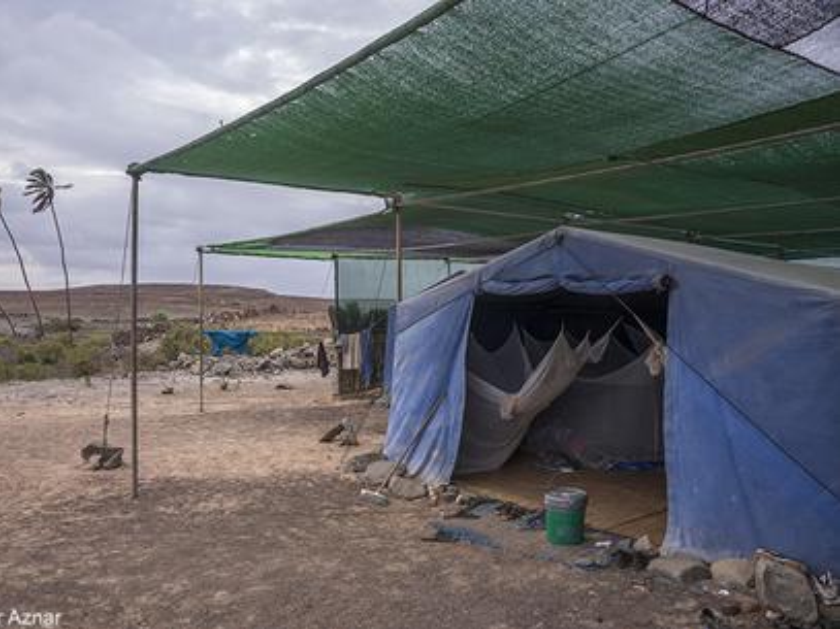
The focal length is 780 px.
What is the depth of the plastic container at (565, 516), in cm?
505.1
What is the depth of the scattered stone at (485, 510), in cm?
598.8
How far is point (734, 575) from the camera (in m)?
4.26
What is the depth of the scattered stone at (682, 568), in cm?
441.8
